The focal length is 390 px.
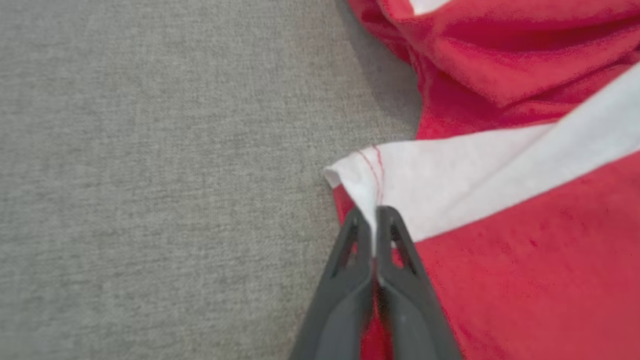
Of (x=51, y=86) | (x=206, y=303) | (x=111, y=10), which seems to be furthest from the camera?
(x=111, y=10)

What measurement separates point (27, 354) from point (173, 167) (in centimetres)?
5.9

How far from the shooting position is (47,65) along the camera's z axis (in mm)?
147

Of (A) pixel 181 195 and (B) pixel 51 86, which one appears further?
(B) pixel 51 86

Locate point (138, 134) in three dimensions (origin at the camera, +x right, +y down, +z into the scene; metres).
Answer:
(-0.057, -0.014, 0.132)

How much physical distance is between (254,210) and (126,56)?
79mm

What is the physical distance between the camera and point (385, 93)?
0.465ft

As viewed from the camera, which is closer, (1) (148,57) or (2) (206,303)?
(2) (206,303)

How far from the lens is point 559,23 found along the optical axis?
0.108 m

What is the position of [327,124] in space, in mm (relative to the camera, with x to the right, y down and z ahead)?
(3, -19, 134)

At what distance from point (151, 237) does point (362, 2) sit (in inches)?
4.44

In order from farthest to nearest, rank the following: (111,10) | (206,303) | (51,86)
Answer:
(111,10)
(51,86)
(206,303)

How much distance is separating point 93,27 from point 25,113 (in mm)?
42

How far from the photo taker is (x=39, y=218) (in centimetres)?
11.8

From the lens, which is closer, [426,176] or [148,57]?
[426,176]

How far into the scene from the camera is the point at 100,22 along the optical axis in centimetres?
15.9

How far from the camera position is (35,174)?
125 mm

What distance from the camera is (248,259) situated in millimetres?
112

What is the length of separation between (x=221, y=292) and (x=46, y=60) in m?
0.107

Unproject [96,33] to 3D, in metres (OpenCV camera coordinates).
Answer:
(-0.082, -0.054, 0.155)

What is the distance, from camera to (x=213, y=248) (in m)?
0.113

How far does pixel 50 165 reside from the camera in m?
0.126
